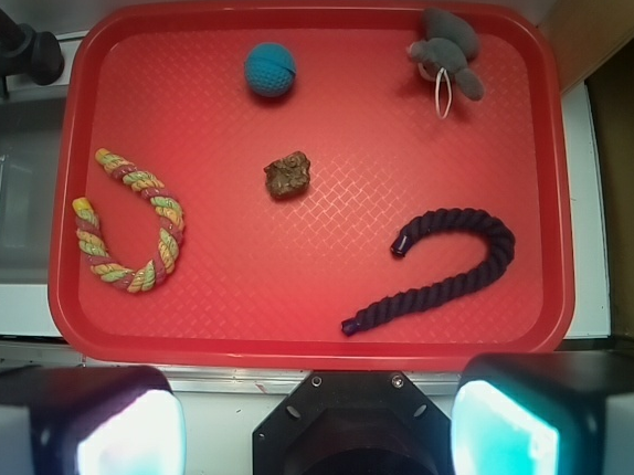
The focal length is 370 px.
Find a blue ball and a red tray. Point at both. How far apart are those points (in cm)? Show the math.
Blue ball: pixel (271, 70), depth ≈ 28.0 cm
Red tray: pixel (303, 308), depth ≈ 29.5 cm
Gap across the image ≈ 18.9 cm
Depth gap = 29.5 − 28.0 = 1.5 cm
Distance = √(gap across the image² + depth gap²) = √(18.9² + 1.5²) = 19.0 cm
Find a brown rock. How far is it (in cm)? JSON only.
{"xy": [287, 173], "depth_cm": 28.8}
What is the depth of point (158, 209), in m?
0.29
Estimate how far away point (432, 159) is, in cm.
30.6
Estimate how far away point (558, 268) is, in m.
0.29
